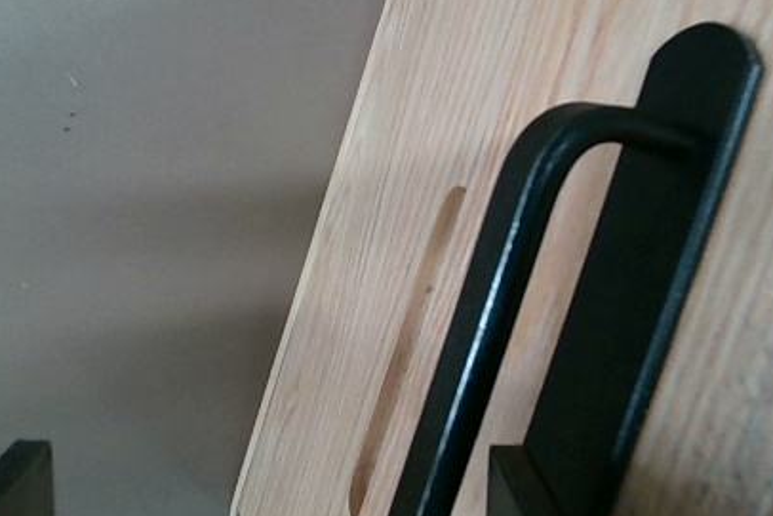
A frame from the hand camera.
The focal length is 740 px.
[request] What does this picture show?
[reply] A close-up, tilted view of a light wooden panel with a black pull handle on it, next to a plain grey surface.
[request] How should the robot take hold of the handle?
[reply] Close the jaws around its raised bar.
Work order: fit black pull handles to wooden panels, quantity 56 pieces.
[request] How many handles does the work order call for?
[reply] 56 pieces
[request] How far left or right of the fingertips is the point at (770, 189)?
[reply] 3.5 inches to the right
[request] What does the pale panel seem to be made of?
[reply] Wood
